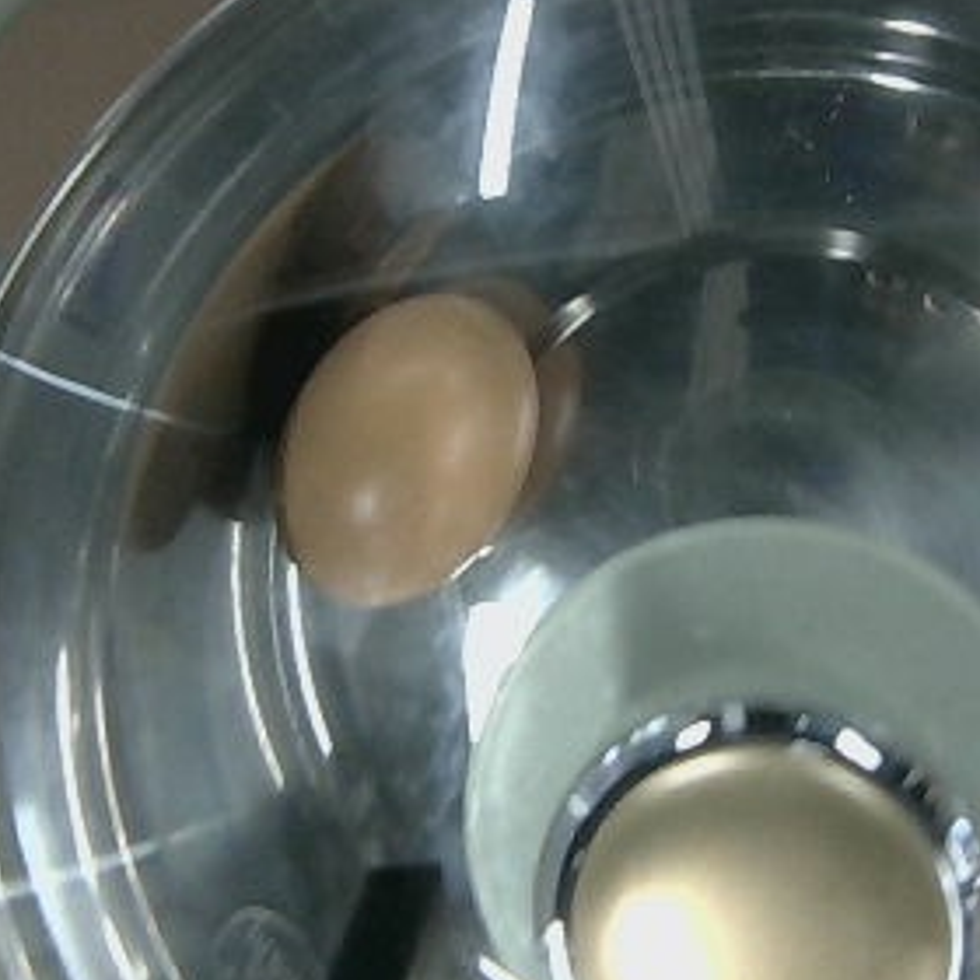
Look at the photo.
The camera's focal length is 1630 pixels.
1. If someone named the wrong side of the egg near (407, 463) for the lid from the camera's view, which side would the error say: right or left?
Left
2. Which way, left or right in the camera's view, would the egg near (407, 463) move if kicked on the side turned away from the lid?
Right
